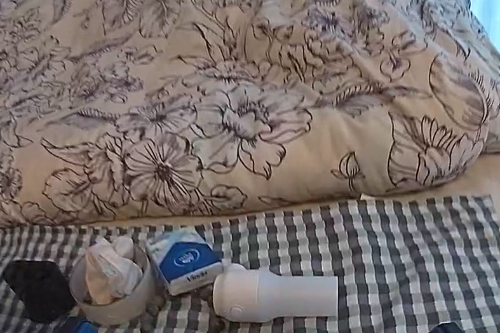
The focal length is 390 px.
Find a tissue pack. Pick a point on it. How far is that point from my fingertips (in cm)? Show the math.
Where the fingertips would meet: pixel (267, 317), depth ≈ 12.9 cm
Tissue pack: pixel (185, 259), depth ≈ 34.7 cm
Ahead = object depth − fingertip depth = 34.7 − 12.9 = 21.8 cm
Right of the fingertips ≈ -7.2 cm
Down from the fingertips ≈ 0.9 cm
Total distance = √(ahead² + right² + down²) = √(21.8² + (-7.2)² + 0.9²) = 23.0 cm
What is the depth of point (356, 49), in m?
0.43
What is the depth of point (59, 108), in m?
0.51
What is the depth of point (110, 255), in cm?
29.6
